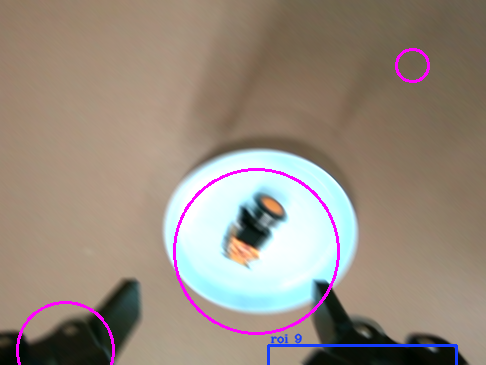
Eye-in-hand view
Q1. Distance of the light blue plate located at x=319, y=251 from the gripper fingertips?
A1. 16.7cm away.

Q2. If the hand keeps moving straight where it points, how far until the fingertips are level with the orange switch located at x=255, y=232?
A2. About 10.5cm along the axis.

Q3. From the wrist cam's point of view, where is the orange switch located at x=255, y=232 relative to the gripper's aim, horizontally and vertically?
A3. Just 1.9cm to the right and 1.1cm up.

